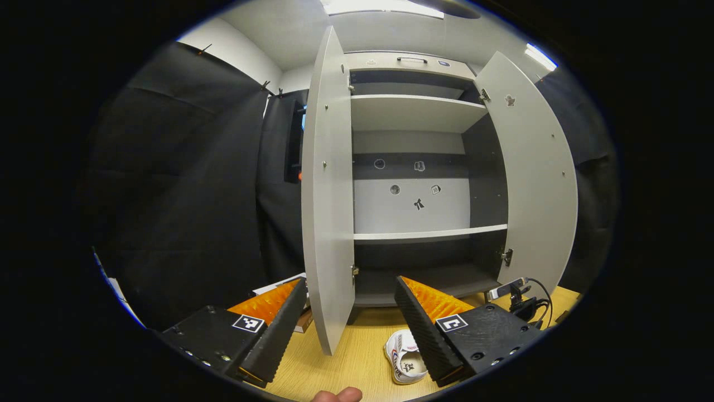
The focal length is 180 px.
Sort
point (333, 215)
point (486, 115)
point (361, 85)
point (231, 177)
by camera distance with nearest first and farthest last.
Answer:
point (333, 215), point (486, 115), point (361, 85), point (231, 177)

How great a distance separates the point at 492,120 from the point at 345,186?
51.5 cm

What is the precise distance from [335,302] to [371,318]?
0.995 ft

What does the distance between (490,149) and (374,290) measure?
23.75 inches

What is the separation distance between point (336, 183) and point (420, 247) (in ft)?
1.538

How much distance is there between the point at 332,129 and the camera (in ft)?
0.828

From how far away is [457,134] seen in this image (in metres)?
0.620

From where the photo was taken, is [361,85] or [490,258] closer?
[490,258]

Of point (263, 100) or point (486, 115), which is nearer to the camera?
point (486, 115)

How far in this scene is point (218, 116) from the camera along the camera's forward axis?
0.553m

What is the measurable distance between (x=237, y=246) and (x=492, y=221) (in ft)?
3.374

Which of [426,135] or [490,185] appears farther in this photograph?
[426,135]

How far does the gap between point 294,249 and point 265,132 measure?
0.779 m

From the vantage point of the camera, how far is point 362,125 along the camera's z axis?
24.24 inches

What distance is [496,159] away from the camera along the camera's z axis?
1.327ft

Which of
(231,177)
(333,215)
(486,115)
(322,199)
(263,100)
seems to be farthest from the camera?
(263,100)

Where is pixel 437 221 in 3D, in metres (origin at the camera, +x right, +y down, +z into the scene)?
(0.325, 0.086, 0.649)

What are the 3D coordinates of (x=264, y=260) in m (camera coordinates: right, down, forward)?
(-0.497, 0.357, 0.834)

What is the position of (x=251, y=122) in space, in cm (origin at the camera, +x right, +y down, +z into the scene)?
(-58.1, -50.8, 77.7)

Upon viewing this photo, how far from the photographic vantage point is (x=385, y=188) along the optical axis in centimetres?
66.4

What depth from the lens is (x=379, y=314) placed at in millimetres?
440

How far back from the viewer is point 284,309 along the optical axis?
3.55 inches

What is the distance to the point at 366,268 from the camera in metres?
0.591
